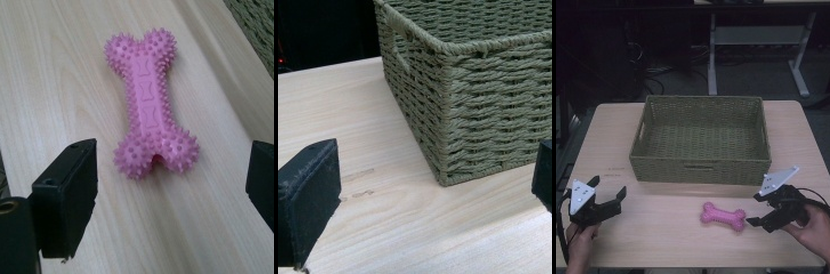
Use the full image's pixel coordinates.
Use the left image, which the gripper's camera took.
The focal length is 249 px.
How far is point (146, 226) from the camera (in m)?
0.174
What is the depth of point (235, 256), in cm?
16.6
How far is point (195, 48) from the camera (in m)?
0.221
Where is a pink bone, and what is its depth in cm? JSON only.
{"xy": [149, 103], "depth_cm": 17.6}
